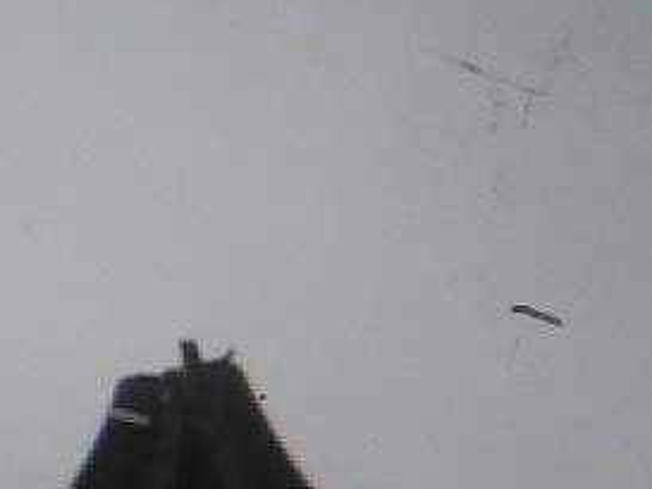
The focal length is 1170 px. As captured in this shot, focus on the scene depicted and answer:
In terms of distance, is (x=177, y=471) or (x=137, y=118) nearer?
(x=177, y=471)

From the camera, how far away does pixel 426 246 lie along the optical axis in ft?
1.23

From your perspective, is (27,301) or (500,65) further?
(500,65)

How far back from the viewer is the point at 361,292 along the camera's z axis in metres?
0.37

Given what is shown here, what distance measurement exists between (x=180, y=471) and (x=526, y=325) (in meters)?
0.29

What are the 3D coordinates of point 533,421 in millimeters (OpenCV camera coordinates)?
(60, 51, 364)

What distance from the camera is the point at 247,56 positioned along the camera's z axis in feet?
1.26

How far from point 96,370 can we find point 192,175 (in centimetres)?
6.8

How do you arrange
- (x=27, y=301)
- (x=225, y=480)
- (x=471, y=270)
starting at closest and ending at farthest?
(x=225, y=480) < (x=27, y=301) < (x=471, y=270)

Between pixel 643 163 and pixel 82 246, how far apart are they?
180mm

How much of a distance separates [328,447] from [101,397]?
0.222ft

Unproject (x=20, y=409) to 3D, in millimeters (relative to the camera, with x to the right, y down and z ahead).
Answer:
(-89, 48, 341)

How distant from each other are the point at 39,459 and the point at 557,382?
0.507 ft

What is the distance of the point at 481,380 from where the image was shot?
0.36 meters

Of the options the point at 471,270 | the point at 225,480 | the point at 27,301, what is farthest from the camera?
the point at 471,270

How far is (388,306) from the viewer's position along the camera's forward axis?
367mm

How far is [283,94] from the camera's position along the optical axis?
15.03 inches

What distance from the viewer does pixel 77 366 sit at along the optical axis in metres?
0.35

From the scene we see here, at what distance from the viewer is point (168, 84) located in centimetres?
37.7

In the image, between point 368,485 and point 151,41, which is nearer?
point 368,485

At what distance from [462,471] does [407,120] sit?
0.360 ft

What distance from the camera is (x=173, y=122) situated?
373 millimetres

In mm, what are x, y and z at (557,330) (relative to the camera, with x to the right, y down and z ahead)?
(69, 25, 373)
